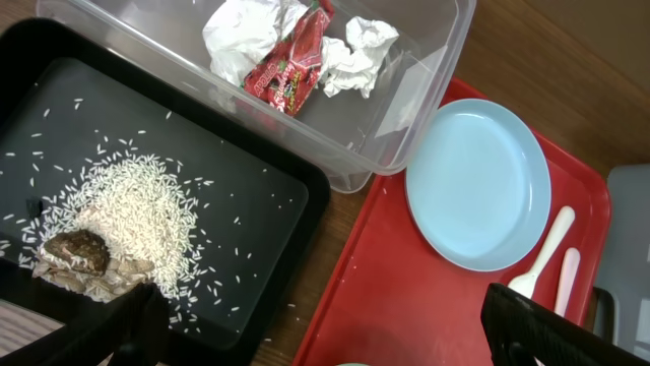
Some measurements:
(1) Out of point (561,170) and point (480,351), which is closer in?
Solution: point (480,351)
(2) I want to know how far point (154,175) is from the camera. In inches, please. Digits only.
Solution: 11.1
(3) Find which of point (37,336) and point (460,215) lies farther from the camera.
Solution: point (460,215)
